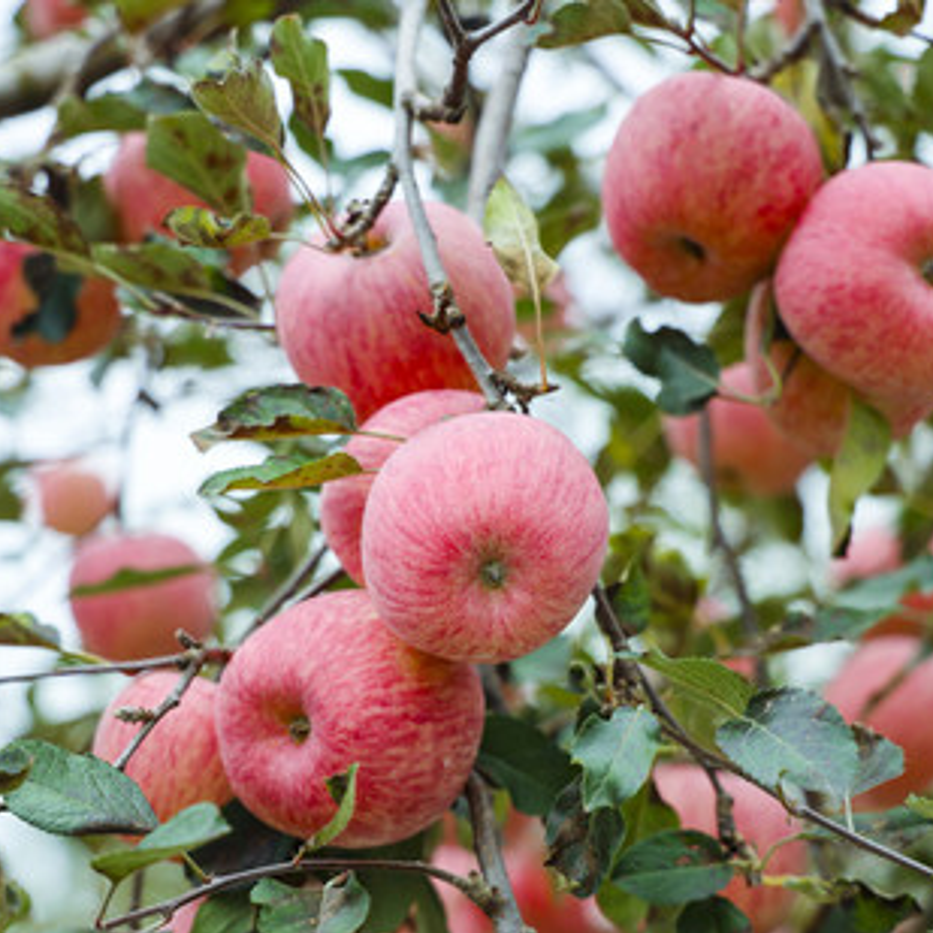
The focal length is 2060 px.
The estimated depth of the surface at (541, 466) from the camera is 62.0 centimetres.
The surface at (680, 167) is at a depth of 77.2 centimetres.
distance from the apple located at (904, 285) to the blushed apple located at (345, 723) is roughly 26.5 centimetres
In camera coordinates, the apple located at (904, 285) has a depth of 74.8 centimetres.
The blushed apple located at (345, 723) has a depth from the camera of 65.0 centimetres.
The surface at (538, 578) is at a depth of 62.0 centimetres.
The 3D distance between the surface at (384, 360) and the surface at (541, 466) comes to 10.6 centimetres.
